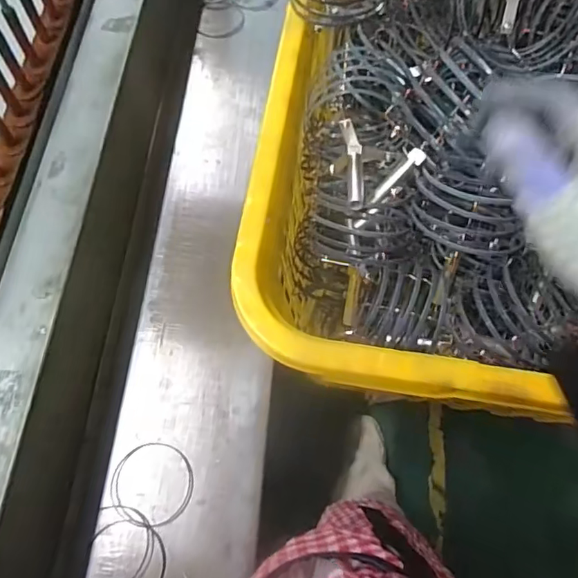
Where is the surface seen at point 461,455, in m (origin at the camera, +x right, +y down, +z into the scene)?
(0.502, 0.484, 1.455)

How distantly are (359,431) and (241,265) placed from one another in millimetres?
1021

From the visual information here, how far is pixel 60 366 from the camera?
67.2 centimetres

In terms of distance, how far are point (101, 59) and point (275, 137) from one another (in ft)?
1.63

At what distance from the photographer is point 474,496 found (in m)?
1.41

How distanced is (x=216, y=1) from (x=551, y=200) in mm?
1181

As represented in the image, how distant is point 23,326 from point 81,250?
132 millimetres

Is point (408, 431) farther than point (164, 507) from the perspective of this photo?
Yes

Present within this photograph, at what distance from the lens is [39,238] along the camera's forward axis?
0.71m

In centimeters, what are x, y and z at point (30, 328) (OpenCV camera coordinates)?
(-33.7, 5.2, 65.0)

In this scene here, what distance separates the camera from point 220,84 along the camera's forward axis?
1.08 m

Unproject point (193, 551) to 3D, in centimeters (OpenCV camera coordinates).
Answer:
(-13.4, 37.0, 70.6)

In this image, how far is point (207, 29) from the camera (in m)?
1.14

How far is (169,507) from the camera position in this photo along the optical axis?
0.73 metres

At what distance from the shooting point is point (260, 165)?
501 mm

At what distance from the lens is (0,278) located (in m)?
0.67

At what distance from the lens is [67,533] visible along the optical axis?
71.2cm

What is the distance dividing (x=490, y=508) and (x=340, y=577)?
121.5 centimetres

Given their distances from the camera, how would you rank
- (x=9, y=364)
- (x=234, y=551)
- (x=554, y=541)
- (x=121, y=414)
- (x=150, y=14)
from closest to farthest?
(x=9, y=364), (x=234, y=551), (x=121, y=414), (x=150, y=14), (x=554, y=541)

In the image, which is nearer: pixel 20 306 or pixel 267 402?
pixel 20 306

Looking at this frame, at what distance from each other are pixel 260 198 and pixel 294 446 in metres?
0.52

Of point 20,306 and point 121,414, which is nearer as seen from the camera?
point 20,306

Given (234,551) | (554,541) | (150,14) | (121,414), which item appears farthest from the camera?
(554,541)
